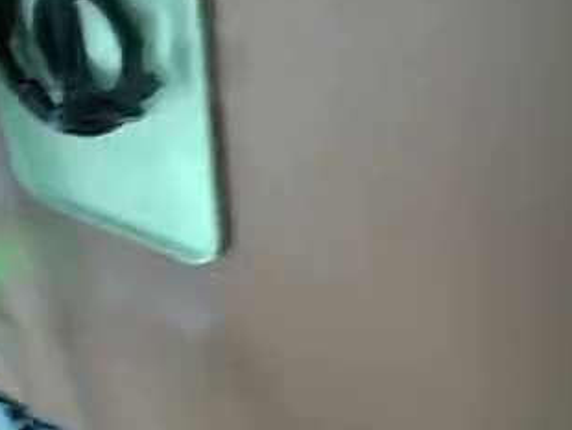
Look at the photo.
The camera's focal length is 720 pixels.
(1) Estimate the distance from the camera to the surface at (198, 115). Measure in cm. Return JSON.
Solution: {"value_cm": 56}
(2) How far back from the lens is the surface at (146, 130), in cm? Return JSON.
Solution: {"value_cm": 61}
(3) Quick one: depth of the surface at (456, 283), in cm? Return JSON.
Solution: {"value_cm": 50}
